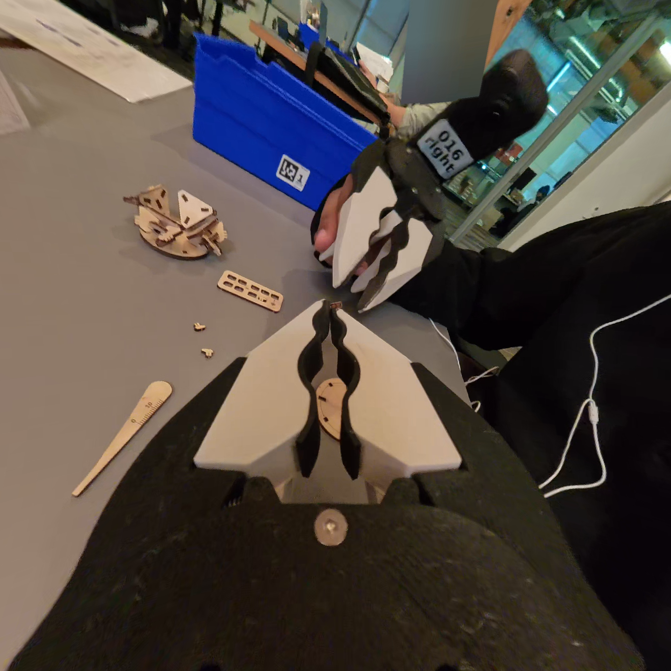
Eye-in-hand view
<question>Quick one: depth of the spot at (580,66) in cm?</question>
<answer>366.0 cm</answer>
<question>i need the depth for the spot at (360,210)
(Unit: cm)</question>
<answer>17.3 cm</answer>
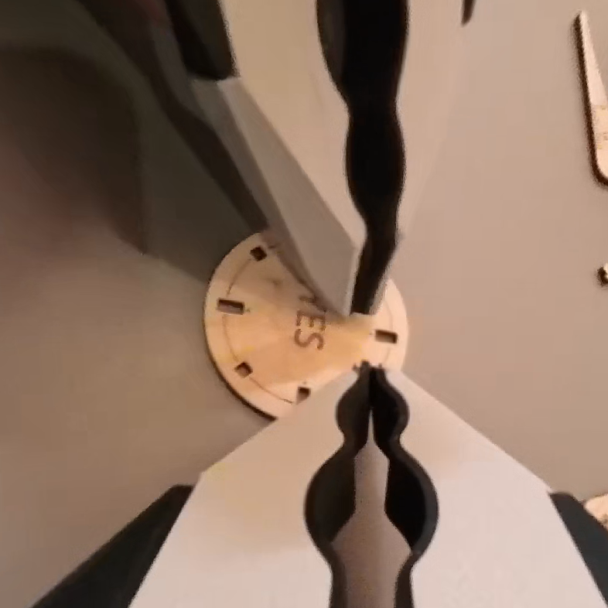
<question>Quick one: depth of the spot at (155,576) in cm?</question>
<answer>7.7 cm</answer>
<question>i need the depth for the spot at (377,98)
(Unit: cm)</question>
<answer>13.9 cm</answer>
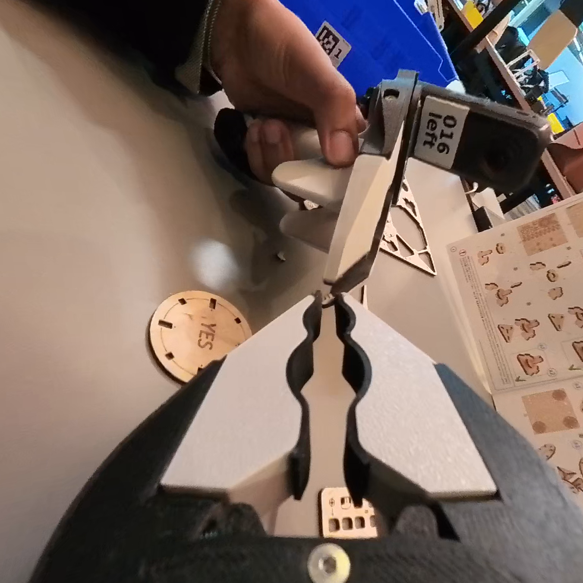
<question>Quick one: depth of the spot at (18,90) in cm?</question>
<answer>19.7 cm</answer>
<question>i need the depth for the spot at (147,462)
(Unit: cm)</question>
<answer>6.9 cm</answer>
